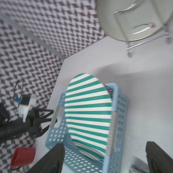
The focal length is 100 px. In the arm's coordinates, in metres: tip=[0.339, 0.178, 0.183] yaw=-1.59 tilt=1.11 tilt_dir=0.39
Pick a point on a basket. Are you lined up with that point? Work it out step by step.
Basket: pixel (118, 119)
Spot straight below the gripper: (147, 146)
Gap right in the picture ≈ -0.036 m
Gap up in the picture ≈ 0.048 m
Picture right, in the arm's axes = (cos(yaw), sin(yaw)) = (cos(-1.59), sin(-1.59)) = (-0.019, -1.000)
Picture up, in the arm's axes = (-sin(yaw), cos(yaw)) = (1.000, -0.019)
Move = gap right × picture right + gap up × picture up = -0.036 × (-0.019, -1.000) + 0.048 × (1.000, -0.019) = (0.049, 0.035) m
Goal = tip + move = (0.339, 0.178) + (0.049, 0.035) = (0.388, 0.213) m
Length of the move = √(0.049² + 0.035²) = 0.060 m
Lined up (within 0.02 m)? 0.060 ≥ 0.02, so no
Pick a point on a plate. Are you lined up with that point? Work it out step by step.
Plate: pixel (88, 107)
Spot straight below the gripper: (147, 146)
Gap right in the picture ≈ -0.127 m
Gap up in the picture ≈ 0.092 m
Picture right, in the arm's axes = (cos(yaw), sin(yaw)) = (cos(-1.59), sin(-1.59)) = (-0.019, -1.000)
Picture up, in the arm's axes = (-sin(yaw), cos(yaw)) = (1.000, -0.019)
Move = gap right × picture right + gap up × picture up = -0.127 × (-0.019, -1.000) + 0.092 × (1.000, -0.019) = (0.094, 0.125) m
Goal = tip + move = (0.339, 0.178) + (0.094, 0.125) = (0.433, 0.303) m
Length of the move = √(0.094² + 0.125²) = 0.156 m
Lined up (within 0.02 m)? 0.156 ≥ 0.02, so no
